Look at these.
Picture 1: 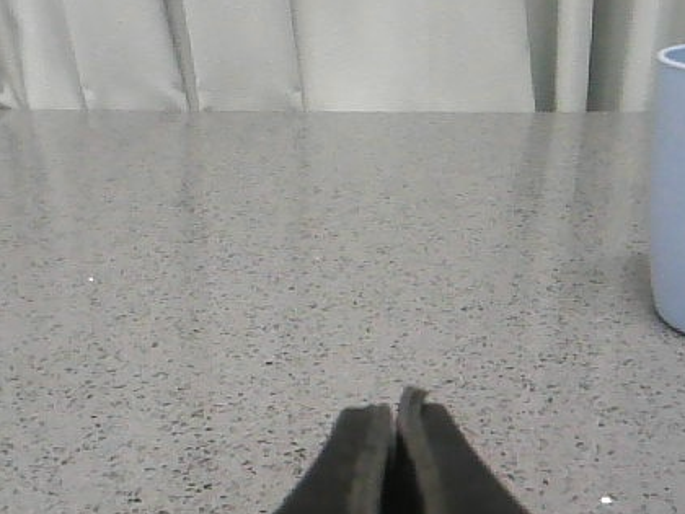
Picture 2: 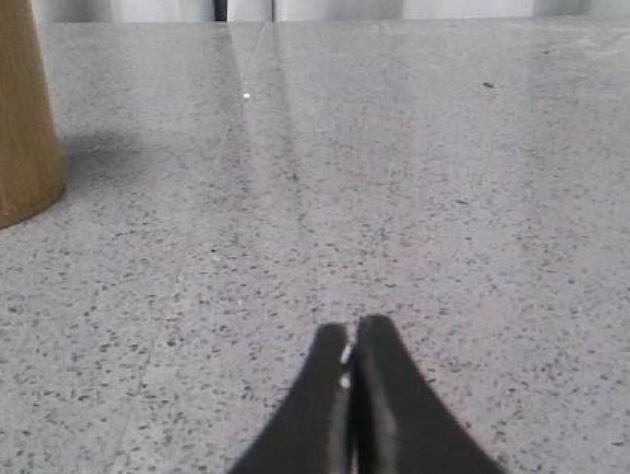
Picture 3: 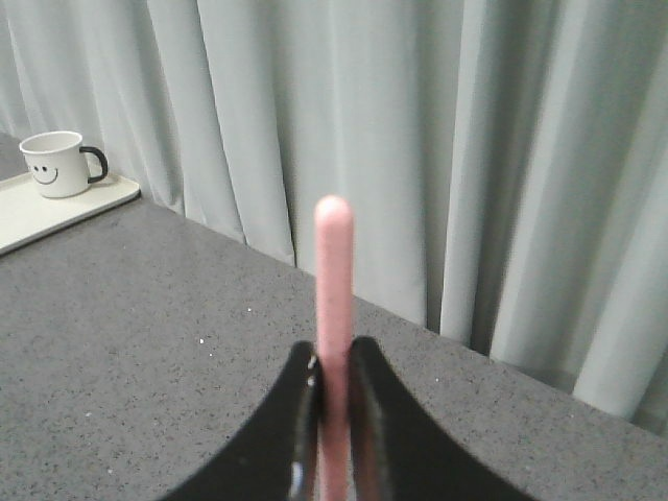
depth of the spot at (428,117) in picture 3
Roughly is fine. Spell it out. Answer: four hundred ninety-two millimetres
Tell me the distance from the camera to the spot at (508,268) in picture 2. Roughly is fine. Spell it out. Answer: two hundred ninety-three millimetres
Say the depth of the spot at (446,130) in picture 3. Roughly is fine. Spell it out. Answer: four hundred ninety-five millimetres
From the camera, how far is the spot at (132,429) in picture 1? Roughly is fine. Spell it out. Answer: two hundred sixty-five millimetres
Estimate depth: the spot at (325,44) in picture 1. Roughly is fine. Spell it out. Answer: six hundred seventy-one millimetres
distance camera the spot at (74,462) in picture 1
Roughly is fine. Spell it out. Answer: two hundred fifty millimetres
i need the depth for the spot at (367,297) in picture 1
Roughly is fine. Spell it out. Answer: three hundred fifty-one millimetres
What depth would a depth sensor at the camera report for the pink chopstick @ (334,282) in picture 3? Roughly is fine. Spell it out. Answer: ninety-eight millimetres
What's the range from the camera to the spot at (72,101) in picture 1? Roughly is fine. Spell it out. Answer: six hundred ninety-four millimetres
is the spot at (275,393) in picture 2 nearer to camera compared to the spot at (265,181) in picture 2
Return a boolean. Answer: true
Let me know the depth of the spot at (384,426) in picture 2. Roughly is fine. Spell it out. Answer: eighty-four millimetres
